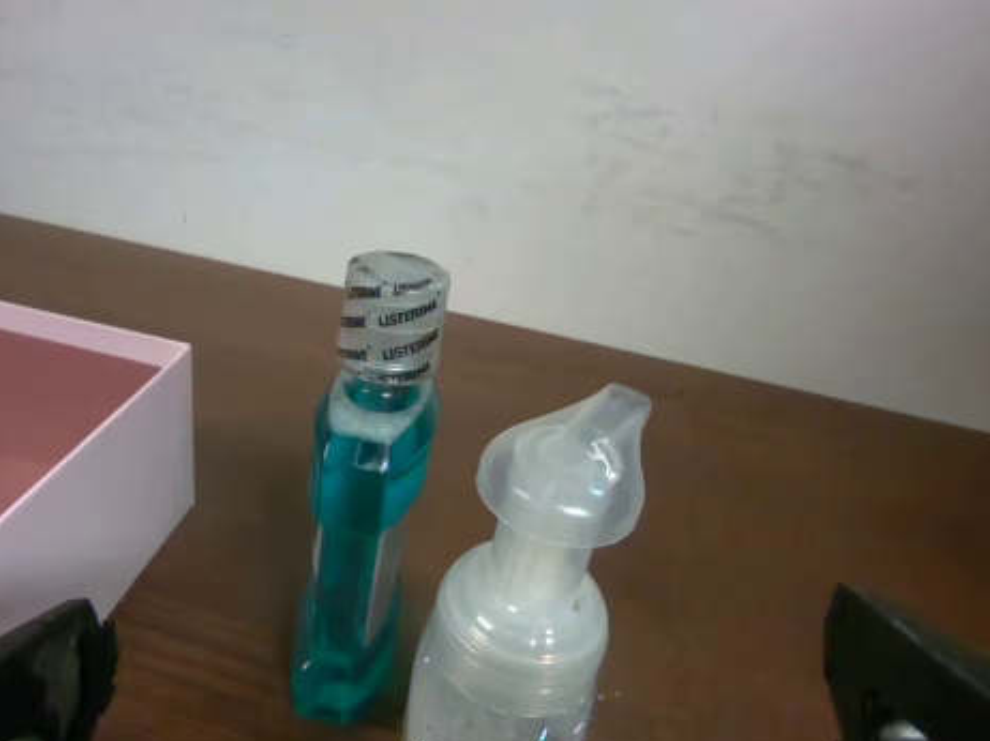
the teal mouthwash bottle est. width (cm): 3.3
the teal mouthwash bottle camera range (cm): 21.0
